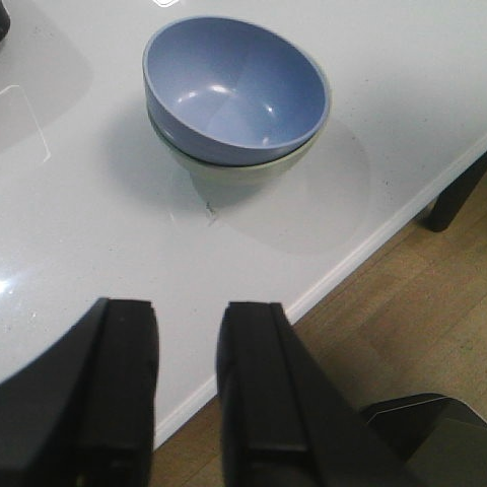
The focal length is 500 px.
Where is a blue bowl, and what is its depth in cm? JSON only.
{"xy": [237, 98], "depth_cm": 41.0}
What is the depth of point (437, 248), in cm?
118.5
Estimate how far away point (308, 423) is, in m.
0.07
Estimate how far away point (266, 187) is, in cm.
39.4
